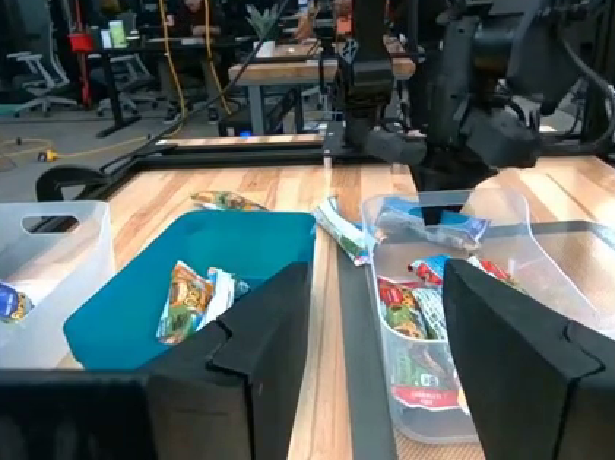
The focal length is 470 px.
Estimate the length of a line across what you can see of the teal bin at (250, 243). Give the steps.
True size ≈ 20.1 cm
Opposite edges: (70, 347), (288, 213)
Size in the image = √((288 - 70)² + (347 - 213)²) = 256 px
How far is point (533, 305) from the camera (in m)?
0.080
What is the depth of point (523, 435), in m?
0.070
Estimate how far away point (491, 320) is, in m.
0.078
